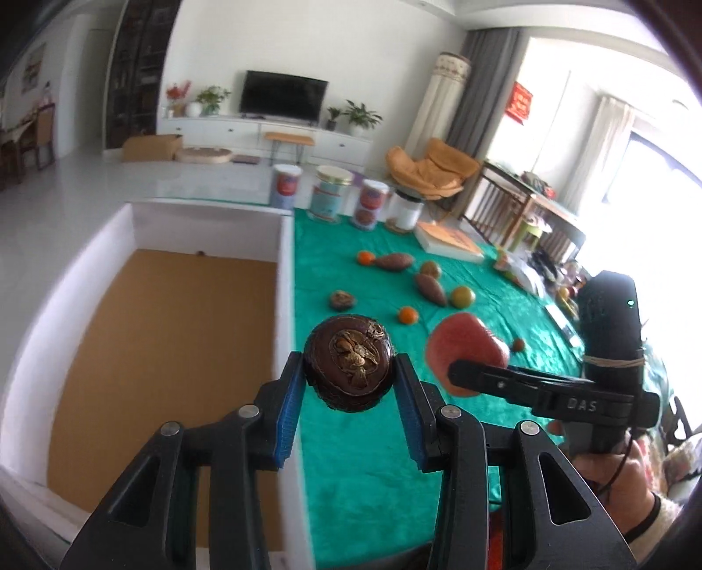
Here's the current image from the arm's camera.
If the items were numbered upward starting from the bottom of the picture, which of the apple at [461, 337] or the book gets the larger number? The book.
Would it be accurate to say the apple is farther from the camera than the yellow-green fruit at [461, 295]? No.
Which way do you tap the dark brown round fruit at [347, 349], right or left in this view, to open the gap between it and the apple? Left.
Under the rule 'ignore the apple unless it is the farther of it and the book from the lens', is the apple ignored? Yes.
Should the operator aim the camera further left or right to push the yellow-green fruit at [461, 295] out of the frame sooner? Left.
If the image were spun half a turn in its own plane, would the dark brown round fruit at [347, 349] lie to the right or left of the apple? Right.
